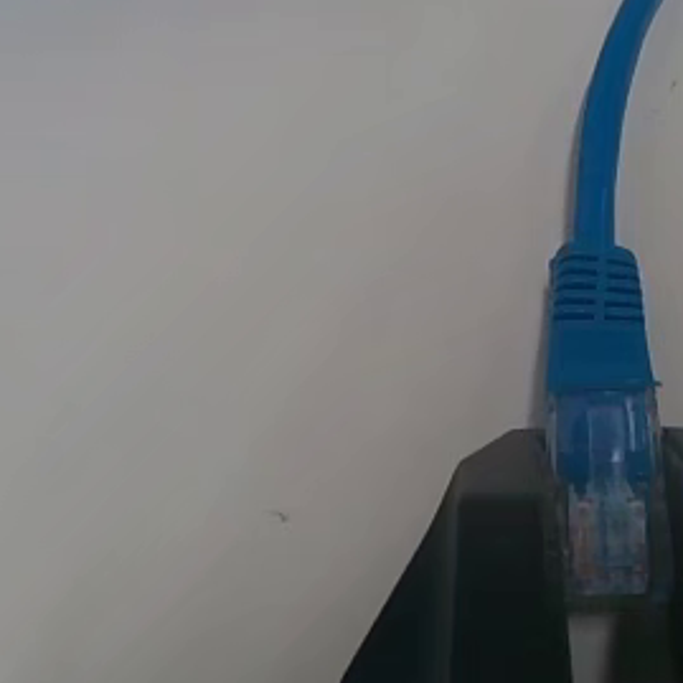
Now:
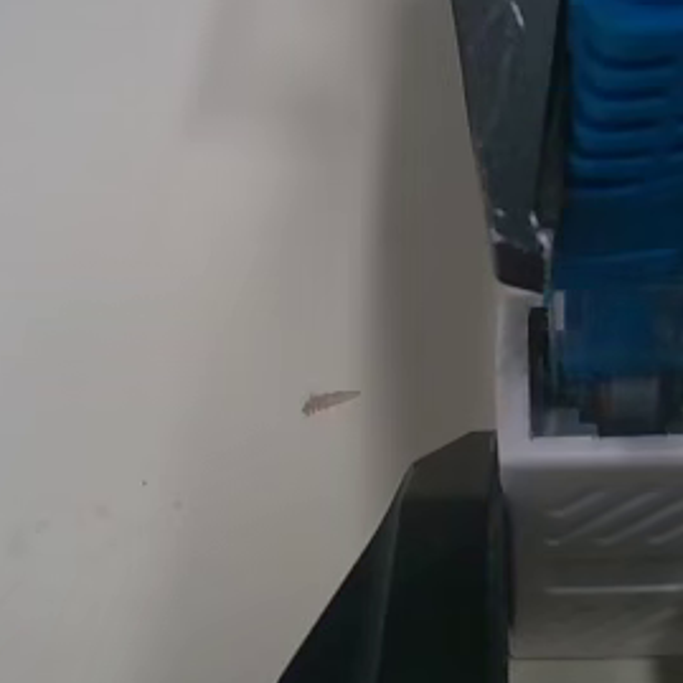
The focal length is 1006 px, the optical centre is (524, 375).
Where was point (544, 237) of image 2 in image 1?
moved
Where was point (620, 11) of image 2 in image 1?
moved
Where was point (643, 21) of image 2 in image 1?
moved
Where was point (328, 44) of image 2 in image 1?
out of view
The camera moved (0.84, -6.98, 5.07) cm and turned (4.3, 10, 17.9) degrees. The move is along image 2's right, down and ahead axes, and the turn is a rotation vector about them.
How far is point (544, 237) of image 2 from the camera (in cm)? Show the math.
Same point in image 1: it moved, so can't triangulate
Depth ≈ 7.0 cm
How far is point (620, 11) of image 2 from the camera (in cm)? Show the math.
Same point in image 1: it moved, so can't triangulate
Depth ≈ 6.0 cm
